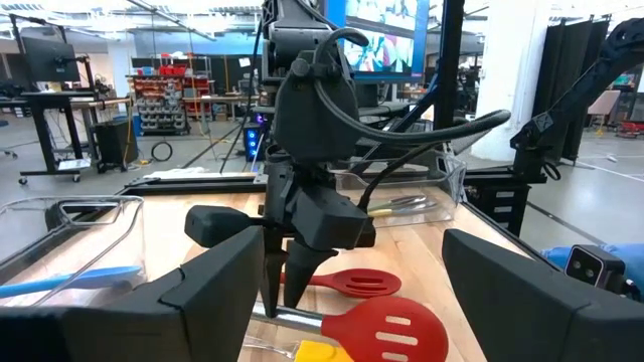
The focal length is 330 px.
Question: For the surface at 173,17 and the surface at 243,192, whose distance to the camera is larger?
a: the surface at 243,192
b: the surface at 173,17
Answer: b

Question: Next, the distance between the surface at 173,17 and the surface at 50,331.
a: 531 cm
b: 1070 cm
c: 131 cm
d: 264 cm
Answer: a

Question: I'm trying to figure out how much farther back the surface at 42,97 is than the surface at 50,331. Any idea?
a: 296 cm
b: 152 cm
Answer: a

